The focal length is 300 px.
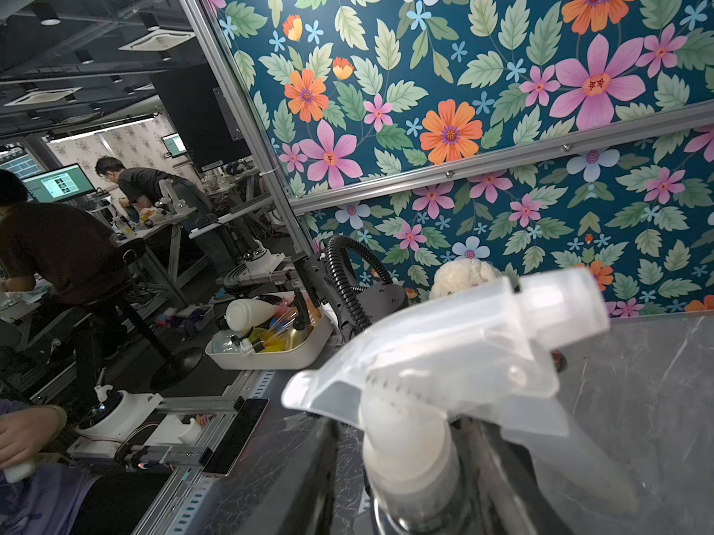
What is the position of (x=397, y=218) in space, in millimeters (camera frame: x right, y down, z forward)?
(97, -105, 673)

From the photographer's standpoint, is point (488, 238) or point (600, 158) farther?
point (488, 238)

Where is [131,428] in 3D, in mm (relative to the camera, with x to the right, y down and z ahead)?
(-567, 383, 854)

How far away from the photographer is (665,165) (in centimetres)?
47.1

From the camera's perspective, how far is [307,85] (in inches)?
22.89

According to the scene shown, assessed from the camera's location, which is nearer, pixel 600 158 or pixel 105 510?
pixel 600 158

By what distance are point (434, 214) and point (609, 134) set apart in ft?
1.09

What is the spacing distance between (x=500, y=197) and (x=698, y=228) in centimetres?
38.0

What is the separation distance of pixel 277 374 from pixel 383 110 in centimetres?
68.9

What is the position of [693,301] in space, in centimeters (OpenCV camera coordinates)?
(73.9, 7.1, 57.1)

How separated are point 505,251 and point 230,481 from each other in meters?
0.74

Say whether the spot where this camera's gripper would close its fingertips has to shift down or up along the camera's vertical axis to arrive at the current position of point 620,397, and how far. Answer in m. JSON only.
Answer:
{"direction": "down", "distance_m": 0.171}

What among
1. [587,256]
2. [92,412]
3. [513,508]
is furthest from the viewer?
[92,412]

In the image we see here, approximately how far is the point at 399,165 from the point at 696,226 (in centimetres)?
58.9

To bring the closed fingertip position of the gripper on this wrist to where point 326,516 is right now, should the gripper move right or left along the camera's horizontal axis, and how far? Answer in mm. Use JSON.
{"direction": "left", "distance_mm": 21}

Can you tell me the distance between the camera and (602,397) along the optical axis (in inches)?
19.77

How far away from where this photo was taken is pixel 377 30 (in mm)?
503

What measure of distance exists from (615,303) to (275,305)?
0.95m

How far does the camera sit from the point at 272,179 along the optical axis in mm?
686

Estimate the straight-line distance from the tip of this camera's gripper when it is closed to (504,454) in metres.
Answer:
0.04

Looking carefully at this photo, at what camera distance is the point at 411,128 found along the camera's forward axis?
1.851 ft

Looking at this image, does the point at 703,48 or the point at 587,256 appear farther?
the point at 587,256

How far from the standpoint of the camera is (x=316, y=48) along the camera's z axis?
0.55 metres

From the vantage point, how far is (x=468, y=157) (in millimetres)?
543

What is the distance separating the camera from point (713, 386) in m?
0.44

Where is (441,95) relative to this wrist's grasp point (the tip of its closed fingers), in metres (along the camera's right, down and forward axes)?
(0.142, -0.339, 0.426)

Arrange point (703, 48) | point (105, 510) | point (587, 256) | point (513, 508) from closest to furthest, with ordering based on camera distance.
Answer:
point (513, 508) < point (703, 48) < point (587, 256) < point (105, 510)
